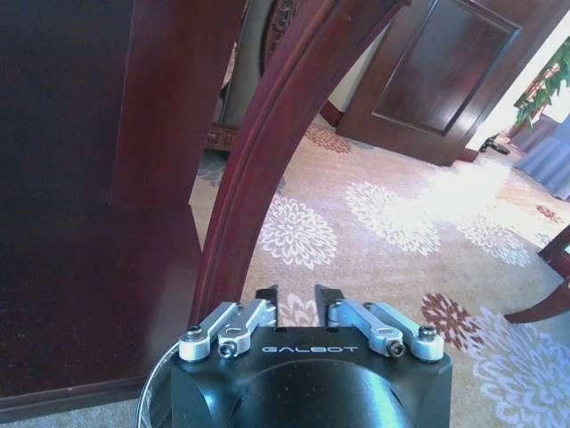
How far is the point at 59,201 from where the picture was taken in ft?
2.400

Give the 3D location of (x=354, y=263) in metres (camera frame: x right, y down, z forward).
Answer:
(0.228, 0.146, 1.083)

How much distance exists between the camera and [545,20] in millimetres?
1751

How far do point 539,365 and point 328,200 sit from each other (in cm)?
83.9

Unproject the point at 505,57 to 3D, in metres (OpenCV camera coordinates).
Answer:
(1.186, -0.841, 1.833)

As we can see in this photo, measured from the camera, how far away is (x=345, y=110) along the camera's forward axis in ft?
6.214

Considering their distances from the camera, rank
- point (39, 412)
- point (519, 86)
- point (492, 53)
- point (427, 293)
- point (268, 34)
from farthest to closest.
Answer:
point (519, 86) → point (492, 53) → point (427, 293) → point (268, 34) → point (39, 412)

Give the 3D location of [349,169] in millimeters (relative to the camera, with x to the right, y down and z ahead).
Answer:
(312, -213, 1601)

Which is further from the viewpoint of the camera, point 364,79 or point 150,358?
point 364,79

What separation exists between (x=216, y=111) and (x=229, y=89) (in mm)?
82

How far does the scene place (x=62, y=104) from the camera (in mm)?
633

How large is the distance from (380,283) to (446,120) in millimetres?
1375

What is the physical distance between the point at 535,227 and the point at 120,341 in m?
2.245

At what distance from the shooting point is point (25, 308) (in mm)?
554

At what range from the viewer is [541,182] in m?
2.947

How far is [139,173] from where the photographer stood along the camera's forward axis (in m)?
0.770

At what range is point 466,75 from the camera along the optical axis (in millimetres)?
1851

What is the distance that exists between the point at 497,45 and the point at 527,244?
1.032 metres

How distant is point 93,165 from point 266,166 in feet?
1.583

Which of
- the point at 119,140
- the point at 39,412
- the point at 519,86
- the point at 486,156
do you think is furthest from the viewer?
the point at 486,156

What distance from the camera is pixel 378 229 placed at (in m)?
1.297

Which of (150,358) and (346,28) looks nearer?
(346,28)

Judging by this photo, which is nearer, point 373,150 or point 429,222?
point 429,222
